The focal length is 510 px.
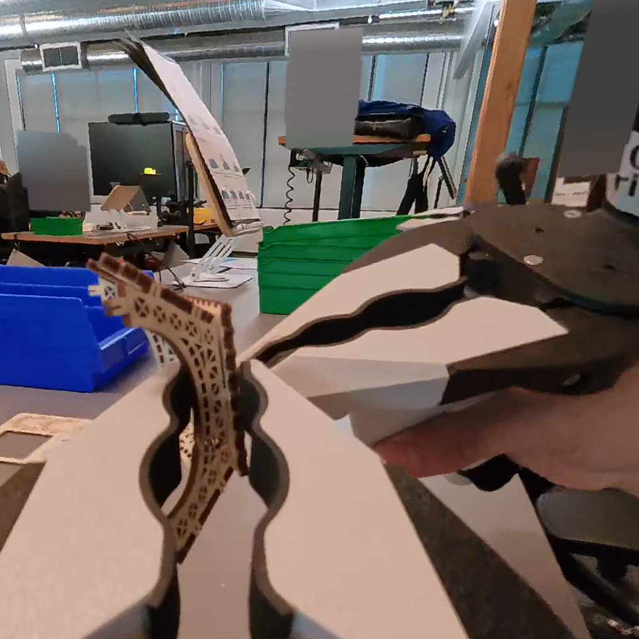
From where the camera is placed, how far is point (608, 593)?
44.64 inches

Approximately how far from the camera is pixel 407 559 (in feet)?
0.249

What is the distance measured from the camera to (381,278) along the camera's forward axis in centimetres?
19.3

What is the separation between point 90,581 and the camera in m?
0.062

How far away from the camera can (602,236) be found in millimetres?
212

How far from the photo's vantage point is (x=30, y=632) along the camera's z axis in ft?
0.174

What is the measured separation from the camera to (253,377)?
4.83 inches
